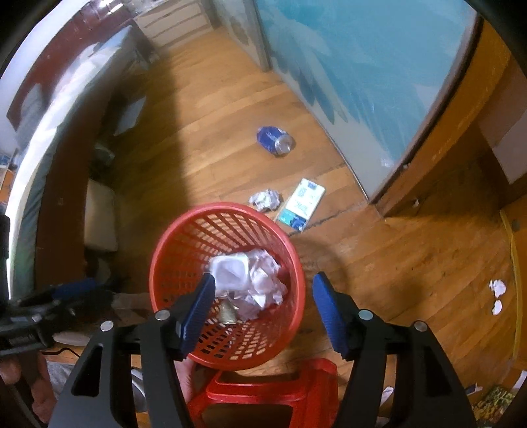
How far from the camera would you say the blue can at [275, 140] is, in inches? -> Maybe 22.2 in.
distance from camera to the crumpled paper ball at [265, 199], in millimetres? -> Approximately 540 mm.
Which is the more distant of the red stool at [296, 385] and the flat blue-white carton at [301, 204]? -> The flat blue-white carton is more distant.
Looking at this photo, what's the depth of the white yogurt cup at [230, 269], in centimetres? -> That's 45.2 cm.
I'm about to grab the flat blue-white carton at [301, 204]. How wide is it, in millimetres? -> 80 mm or so.
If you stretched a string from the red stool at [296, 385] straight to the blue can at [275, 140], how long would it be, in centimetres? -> Straight line: 64.8 cm.
